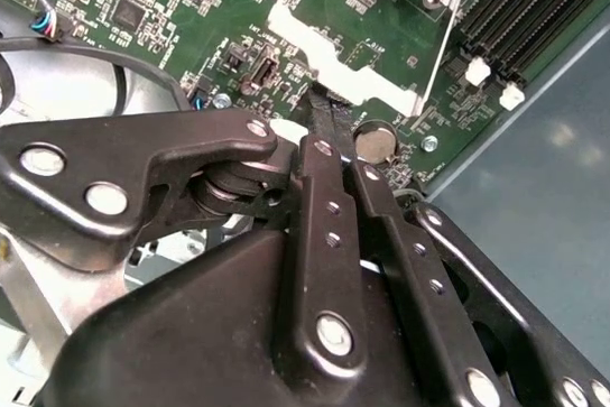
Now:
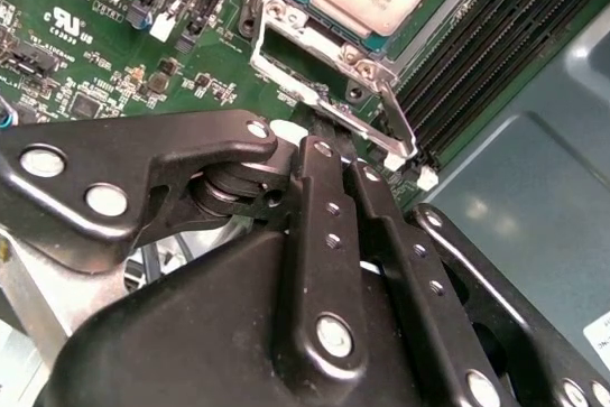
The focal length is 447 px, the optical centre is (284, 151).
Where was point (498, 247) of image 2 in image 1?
[609, 158]
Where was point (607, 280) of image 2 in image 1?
out of view
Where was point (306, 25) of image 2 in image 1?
out of view
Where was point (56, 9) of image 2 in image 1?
out of view
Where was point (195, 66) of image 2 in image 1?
out of view
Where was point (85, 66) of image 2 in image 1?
out of view
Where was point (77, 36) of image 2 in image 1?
out of view
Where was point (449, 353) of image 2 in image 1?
on the gripper
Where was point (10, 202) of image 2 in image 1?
on the gripper
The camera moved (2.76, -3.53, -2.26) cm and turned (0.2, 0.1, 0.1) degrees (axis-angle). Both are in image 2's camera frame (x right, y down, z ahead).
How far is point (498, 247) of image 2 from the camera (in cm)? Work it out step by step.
In image 1: (609, 158)
Lens distortion: small
Without the rotation = (609, 158) rotated by (-0.2, -0.1, -0.1) degrees = (608, 159)
Disparity in x = 608 − 498 = 110 px
Pixels from centre = 608 − 284 = 324 px
Depth = (focal length × move right − pixels from centre × move ahead) / disparity = (447 × 2.76 − 324 × (-2.26)) / 110 = (1233.72 − (-732.24)) / 110 = 1965.96 / 110 = 17.9 cm
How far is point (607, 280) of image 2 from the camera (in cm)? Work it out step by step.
In image 1: out of view, so can't triangulate
Estimated depth ≈ 13.4 cm
